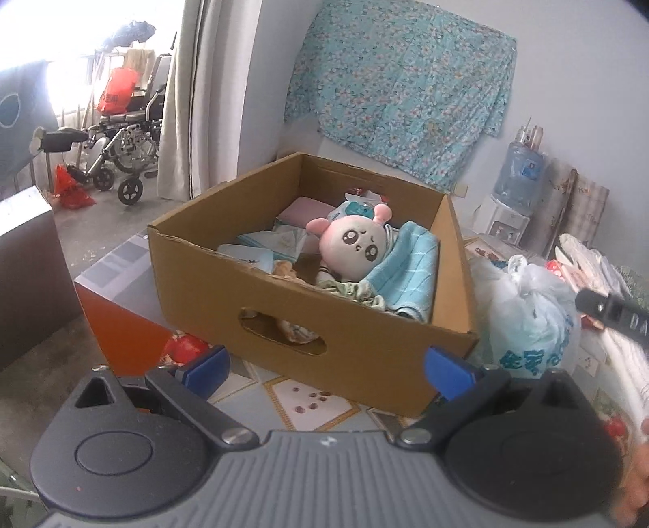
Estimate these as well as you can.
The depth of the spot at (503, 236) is 1.71 meters.
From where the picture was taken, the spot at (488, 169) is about 1.75 meters away.
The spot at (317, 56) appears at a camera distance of 1.75 meters.
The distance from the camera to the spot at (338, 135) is 2.02 meters.
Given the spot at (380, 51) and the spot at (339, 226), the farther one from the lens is the spot at (380, 51).
